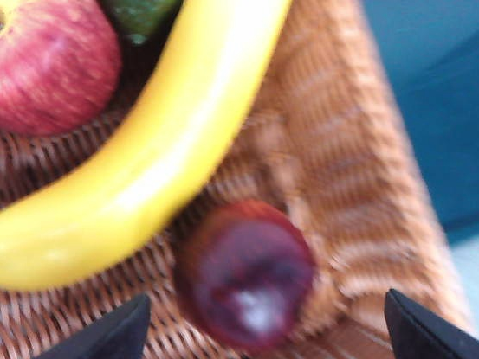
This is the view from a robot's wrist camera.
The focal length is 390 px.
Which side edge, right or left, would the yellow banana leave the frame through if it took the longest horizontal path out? right
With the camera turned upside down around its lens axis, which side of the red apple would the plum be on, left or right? left
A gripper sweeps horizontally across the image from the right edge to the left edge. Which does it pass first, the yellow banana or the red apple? the yellow banana
